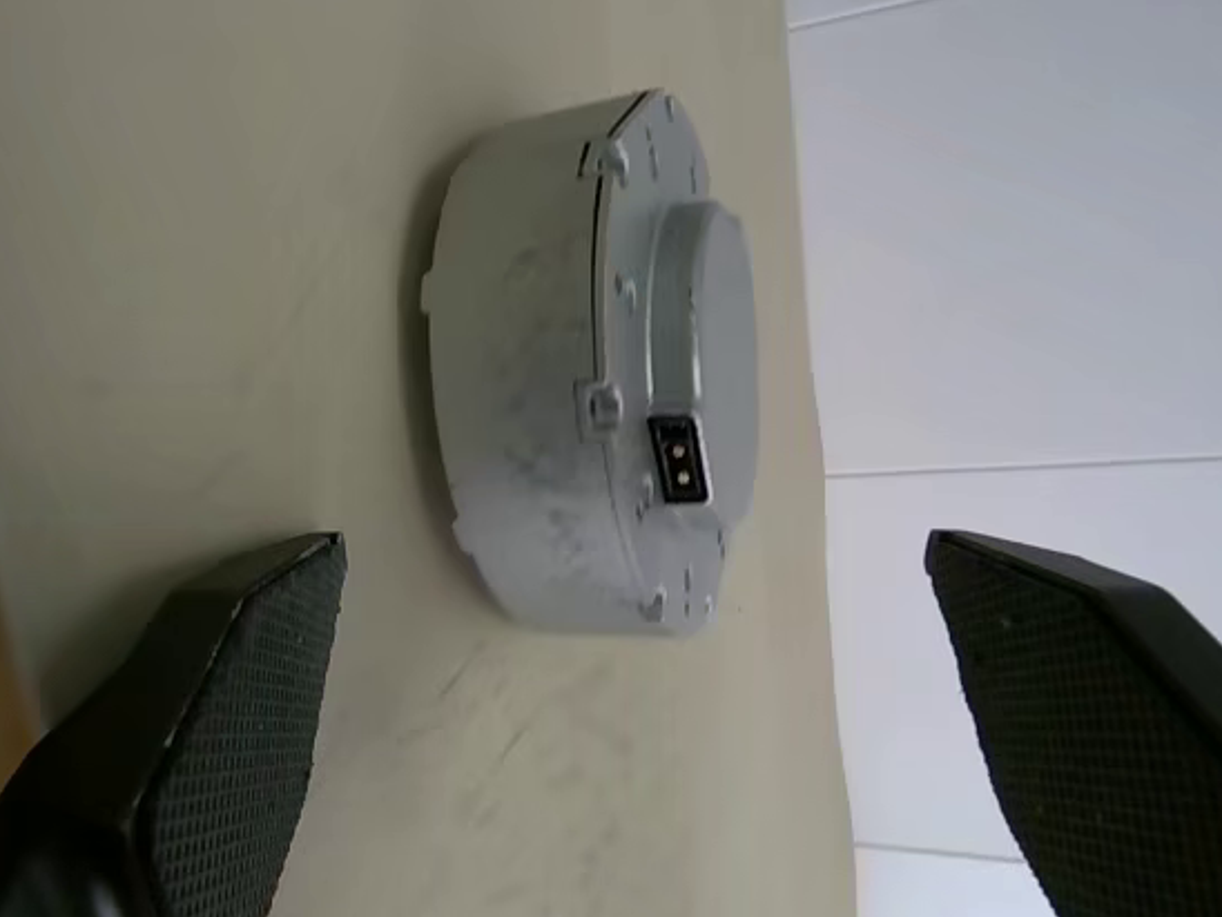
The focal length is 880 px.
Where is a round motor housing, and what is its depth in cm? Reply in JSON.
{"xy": [587, 295], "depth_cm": 10.6}
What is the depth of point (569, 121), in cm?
12.4
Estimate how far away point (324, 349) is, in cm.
10.8
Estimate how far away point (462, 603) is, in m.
0.135
